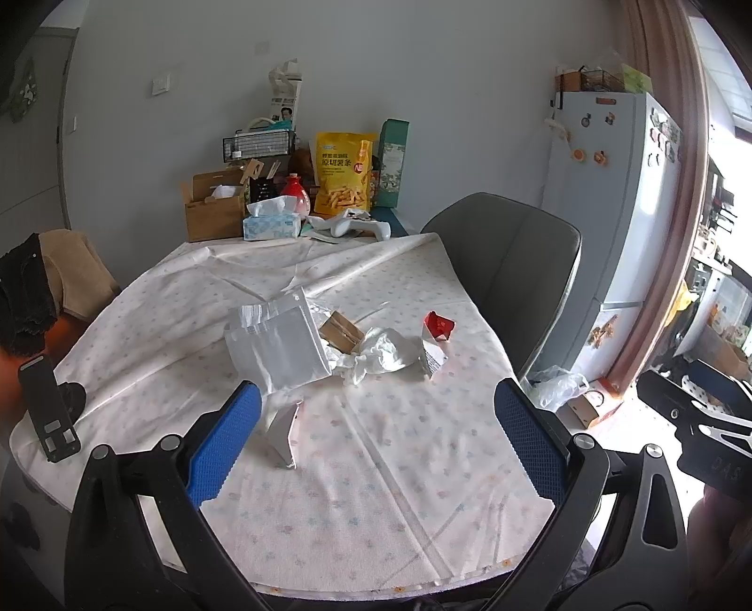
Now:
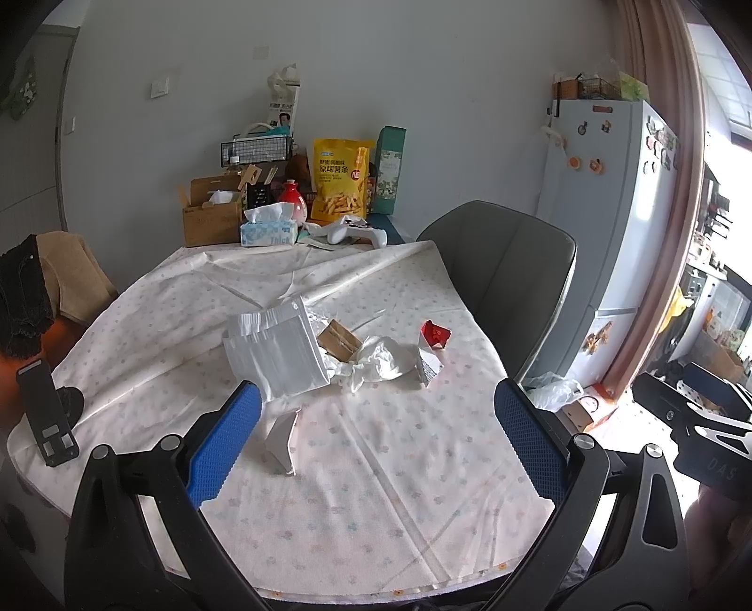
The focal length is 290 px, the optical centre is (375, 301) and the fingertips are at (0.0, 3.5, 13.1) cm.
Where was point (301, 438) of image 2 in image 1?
[302, 431]
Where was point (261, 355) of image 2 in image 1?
[262, 348]
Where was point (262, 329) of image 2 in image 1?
[263, 321]
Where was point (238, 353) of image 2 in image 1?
[240, 346]
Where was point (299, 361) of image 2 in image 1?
[300, 354]
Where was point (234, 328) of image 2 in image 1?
[236, 320]
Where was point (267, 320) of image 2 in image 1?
[268, 312]
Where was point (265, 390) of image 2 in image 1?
[266, 383]
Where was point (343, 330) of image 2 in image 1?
[346, 322]
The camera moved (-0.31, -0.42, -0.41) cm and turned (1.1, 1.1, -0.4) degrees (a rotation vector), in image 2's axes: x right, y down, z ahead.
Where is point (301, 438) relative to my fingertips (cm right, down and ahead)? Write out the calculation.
Match in image 1: (302, 431)
Lens distortion: too large to triangulate
Estimated depth ≈ 25.6 cm
Right of the camera ≈ -7.4 cm
Down from the camera ≈ 13.6 cm
From the fingertips = (right, down, depth) − fingertips = (-7.4, 13.6, 25.6) − (0.0, 3.5, 13.1) = (-7.4, 10.1, 12.5) cm
If I closed now, would that point be between the fingertips? no
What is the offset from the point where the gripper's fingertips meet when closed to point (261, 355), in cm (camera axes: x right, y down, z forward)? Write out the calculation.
Match in image 1: (262, 348)
Lens distortion: small
With the camera's turn undone = (262, 348) rotated by (-1.1, -1.1, 0.4) degrees = (255, 353)
Parallax in x = 255 − 261 = -6 px, too small to triangulate
Estimated depth ≈ 26.7 cm
Right of the camera ≈ -11.3 cm
Down from the camera ≈ 5.4 cm
From the fingertips = (right, down, depth) − fingertips = (-11.3, 5.4, 26.7) − (0.0, 3.5, 13.1) = (-11.3, 1.9, 13.6) cm
If I closed now, would that point be between the fingertips? no
